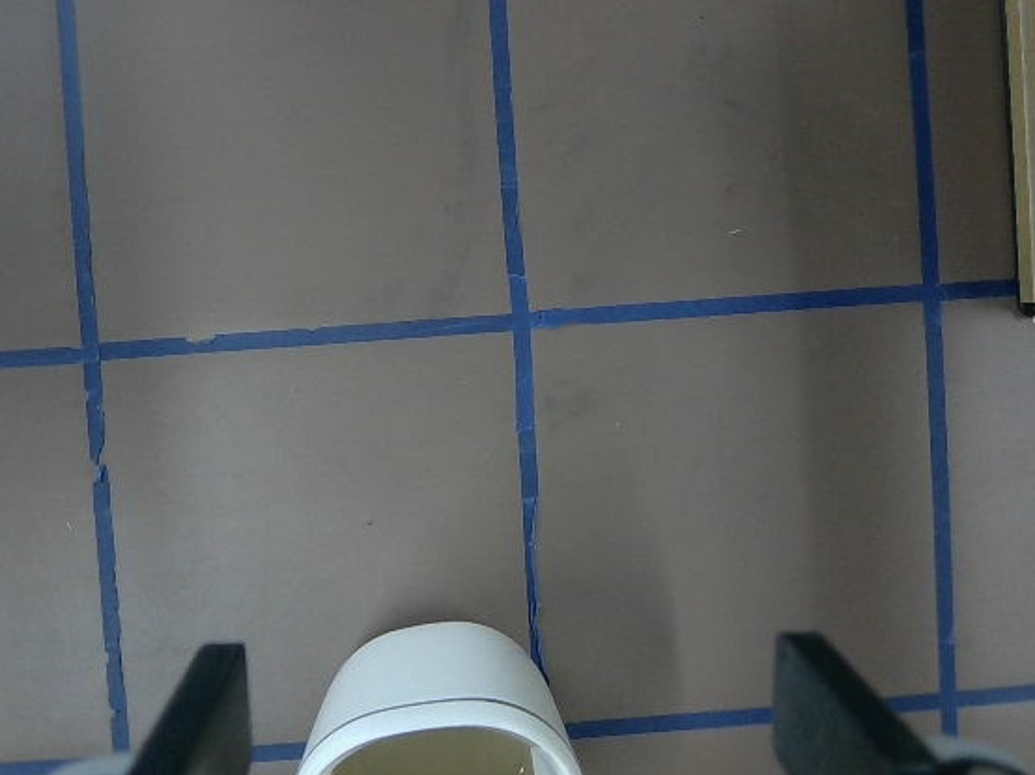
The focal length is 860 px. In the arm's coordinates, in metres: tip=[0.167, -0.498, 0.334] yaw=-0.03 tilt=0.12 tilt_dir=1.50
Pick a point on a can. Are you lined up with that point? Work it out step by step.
Can: pixel (432, 716)
Where the gripper would land: (462, 459)
Gap right in the picture ~ -0.017 m
Gap up in the picture ~ -0.099 m
Picture right, in the arm's axes = (cos(yaw), sin(yaw)) = (cos(-0.03), sin(-0.03)) = (1.000, -0.030)
Picture up, in the arm's axes = (-sin(yaw), cos(yaw)) = (0.030, 1.000)
Move = gap right * picture right + gap up * picture up = -0.017 * (1.000, -0.030) + (-0.099) * (0.030, 1.000) = (-0.020, -0.098) m
New position = tip + move = (0.167, -0.498) + (-0.020, -0.098) = (0.147, -0.596) m
Distance to move = sqrt((-0.020)**2 + (-0.098)**2) = 0.100 m
Lined up (within 0.02 m)? 0.100 >= 0.02, so no
